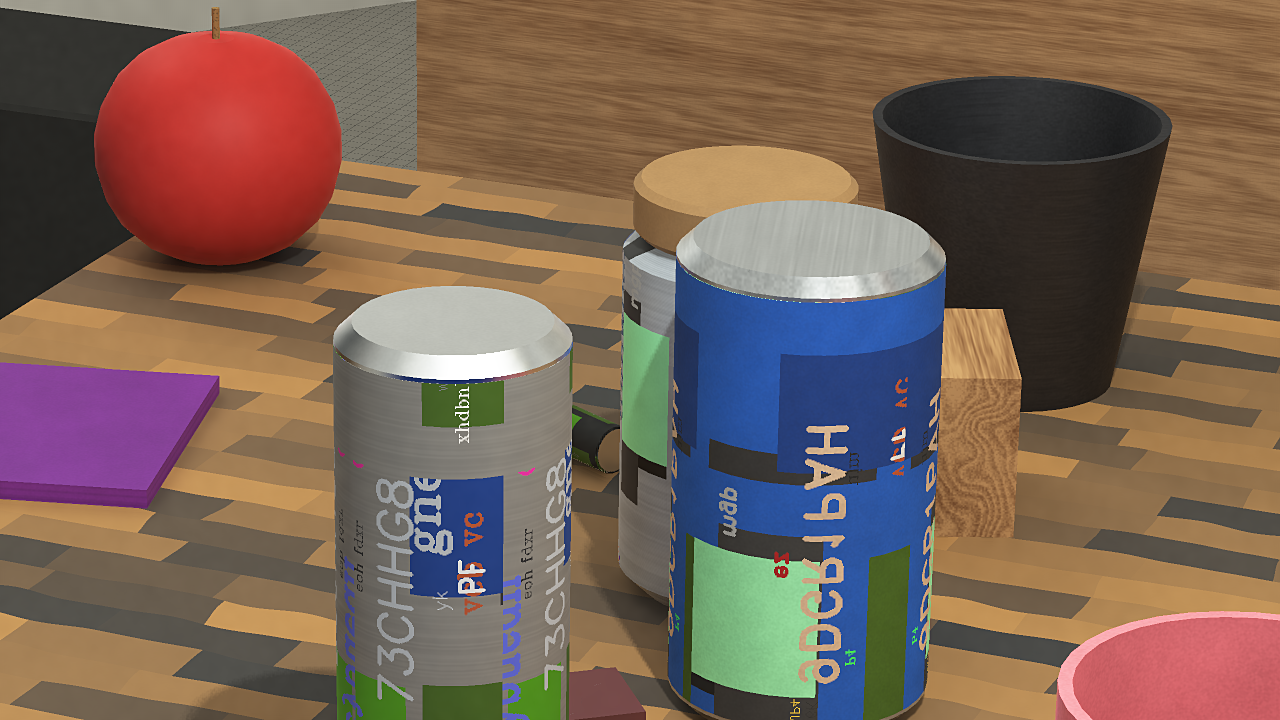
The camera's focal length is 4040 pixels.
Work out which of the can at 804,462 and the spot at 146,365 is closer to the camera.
can at 804,462
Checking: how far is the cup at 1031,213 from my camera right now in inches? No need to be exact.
47
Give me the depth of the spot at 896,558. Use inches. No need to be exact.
39
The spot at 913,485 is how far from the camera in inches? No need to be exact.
39
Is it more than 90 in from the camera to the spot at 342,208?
no
